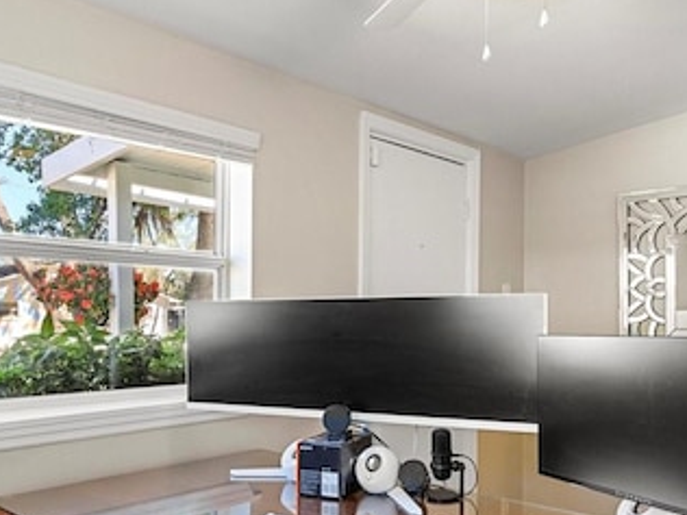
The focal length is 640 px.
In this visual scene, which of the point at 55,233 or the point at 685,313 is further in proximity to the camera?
the point at 685,313

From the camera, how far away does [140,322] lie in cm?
217

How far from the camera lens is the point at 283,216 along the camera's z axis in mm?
2469

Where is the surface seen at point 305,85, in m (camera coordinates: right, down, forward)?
(-0.14, -0.66, 2.59)

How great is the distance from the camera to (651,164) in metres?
3.45

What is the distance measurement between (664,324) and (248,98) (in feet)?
7.93

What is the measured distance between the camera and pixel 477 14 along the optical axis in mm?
2205

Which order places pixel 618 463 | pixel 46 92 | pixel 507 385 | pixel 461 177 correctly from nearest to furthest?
pixel 618 463 < pixel 507 385 < pixel 46 92 < pixel 461 177

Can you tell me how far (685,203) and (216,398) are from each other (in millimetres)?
2661

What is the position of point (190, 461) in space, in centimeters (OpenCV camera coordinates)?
(-50, 68, 210)

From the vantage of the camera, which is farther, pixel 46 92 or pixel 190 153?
pixel 190 153

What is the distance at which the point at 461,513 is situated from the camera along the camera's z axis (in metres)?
1.54

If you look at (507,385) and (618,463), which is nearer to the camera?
(618,463)

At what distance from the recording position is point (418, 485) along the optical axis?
1.66 metres

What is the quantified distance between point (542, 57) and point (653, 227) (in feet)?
4.40

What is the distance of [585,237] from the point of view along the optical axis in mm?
3650

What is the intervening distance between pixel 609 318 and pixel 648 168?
2.74 feet

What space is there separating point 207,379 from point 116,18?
112 centimetres

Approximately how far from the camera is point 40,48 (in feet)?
6.13

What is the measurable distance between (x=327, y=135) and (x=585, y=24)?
1.04 metres

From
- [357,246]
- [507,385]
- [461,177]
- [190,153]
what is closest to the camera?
[507,385]

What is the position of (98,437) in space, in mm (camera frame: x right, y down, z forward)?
(-723, 541, 1900)

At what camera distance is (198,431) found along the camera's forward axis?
2153 mm
